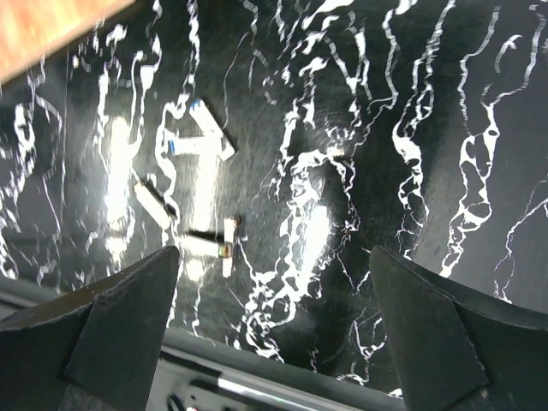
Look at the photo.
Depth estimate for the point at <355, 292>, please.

31.2 centimetres

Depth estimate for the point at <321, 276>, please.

31.6 centimetres

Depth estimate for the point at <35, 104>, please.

34.8 centimetres

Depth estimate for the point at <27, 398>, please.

6.3 centimetres

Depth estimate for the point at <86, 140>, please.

34.3 centimetres

